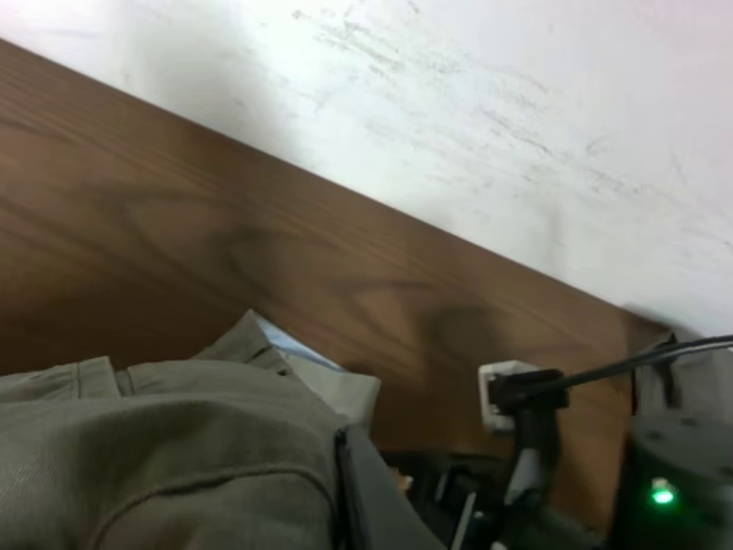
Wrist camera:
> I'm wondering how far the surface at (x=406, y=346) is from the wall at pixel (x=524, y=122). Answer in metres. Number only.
0.203
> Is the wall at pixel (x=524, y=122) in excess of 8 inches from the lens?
yes
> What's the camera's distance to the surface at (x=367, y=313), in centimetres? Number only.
43.2
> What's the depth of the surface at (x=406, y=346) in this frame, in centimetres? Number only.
44.0
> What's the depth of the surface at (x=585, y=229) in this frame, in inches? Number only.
18.7
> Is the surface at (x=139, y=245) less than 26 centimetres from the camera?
no
